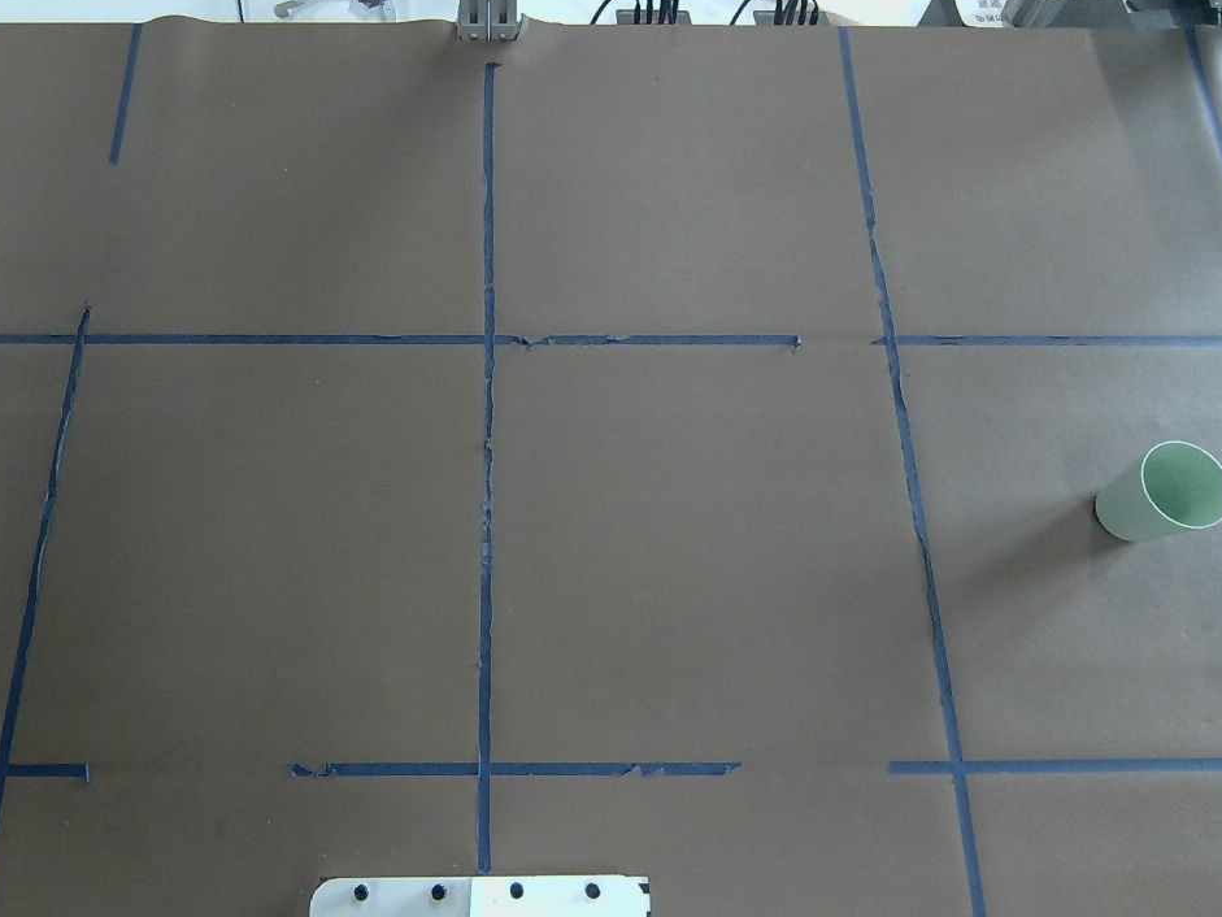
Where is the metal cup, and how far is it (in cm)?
(1025, 5), 107.6 cm
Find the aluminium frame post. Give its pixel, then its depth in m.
(487, 9), 0.991 m
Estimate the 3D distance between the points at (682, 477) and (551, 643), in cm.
20.0
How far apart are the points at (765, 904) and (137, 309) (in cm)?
78.1
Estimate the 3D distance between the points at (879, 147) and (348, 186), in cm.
57.3
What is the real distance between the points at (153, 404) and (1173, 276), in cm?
103.2
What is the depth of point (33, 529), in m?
0.825
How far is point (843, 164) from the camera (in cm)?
97.7
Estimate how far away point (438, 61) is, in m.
1.020
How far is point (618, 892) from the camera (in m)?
0.713
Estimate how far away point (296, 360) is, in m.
0.891
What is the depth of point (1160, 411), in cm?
87.4
